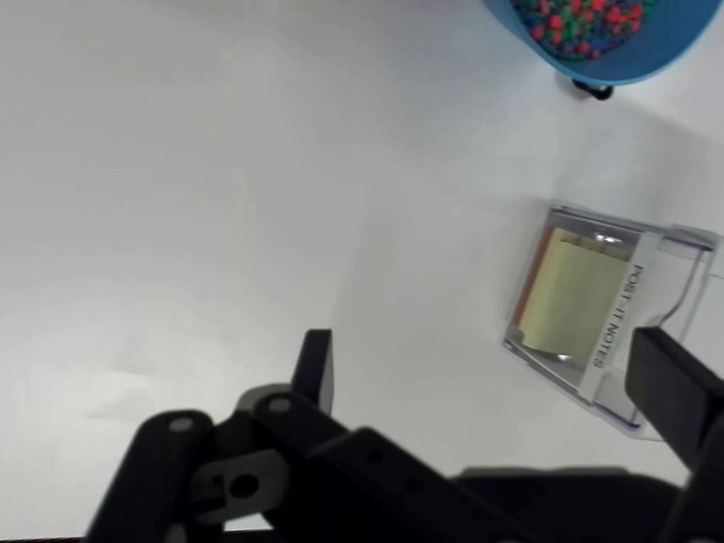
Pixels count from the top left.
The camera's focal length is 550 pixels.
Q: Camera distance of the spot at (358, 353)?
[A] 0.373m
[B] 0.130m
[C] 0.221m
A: [A] 0.373m
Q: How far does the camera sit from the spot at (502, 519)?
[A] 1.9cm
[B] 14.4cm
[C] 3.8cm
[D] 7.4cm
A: [D] 7.4cm
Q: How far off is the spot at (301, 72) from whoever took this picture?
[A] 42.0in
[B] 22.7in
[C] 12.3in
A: [C] 12.3in
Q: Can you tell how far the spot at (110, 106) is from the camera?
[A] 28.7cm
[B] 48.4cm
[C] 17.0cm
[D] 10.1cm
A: [A] 28.7cm
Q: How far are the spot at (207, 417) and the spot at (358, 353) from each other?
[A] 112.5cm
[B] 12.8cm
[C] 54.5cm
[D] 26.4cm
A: [D] 26.4cm
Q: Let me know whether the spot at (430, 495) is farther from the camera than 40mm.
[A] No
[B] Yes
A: [B] Yes
